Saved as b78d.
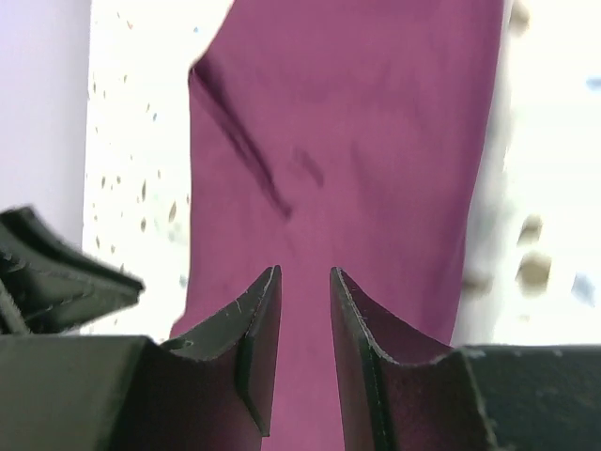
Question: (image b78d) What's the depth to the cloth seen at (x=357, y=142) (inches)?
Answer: 9.3 in

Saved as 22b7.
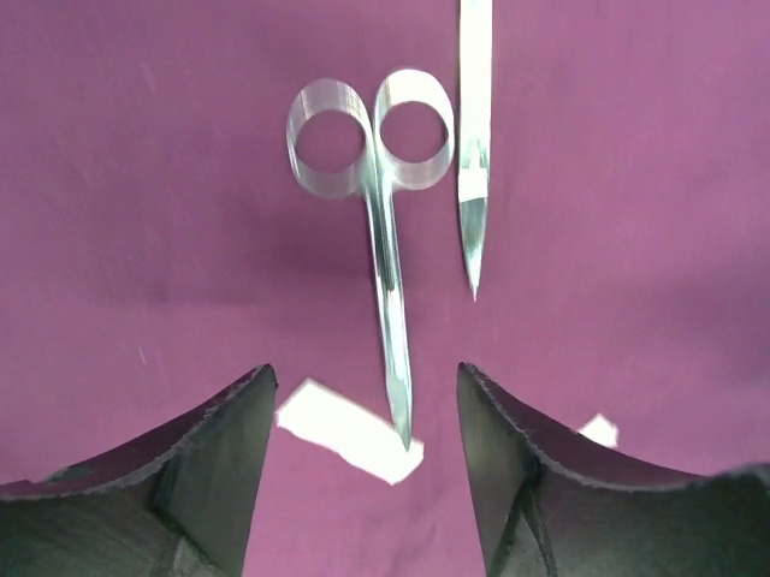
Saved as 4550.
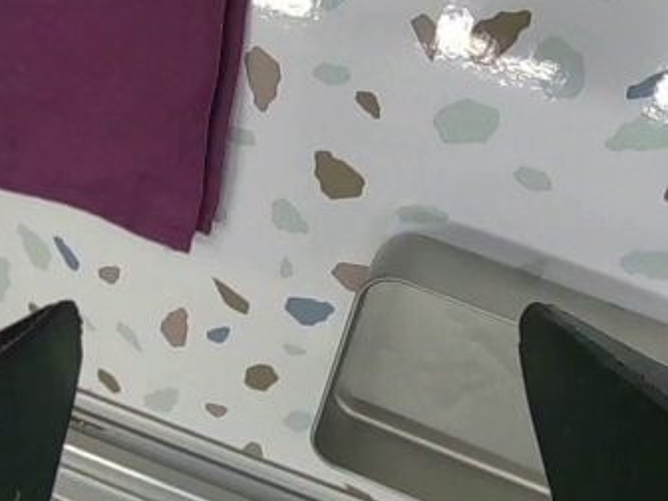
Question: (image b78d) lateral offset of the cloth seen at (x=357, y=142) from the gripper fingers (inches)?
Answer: 1.3 in to the right

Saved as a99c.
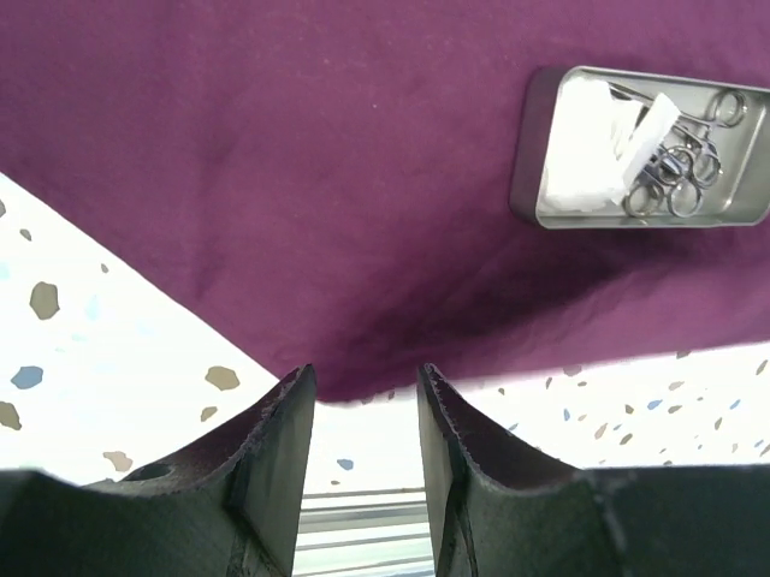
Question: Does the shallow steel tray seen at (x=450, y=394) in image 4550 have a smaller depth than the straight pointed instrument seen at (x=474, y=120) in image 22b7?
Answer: no

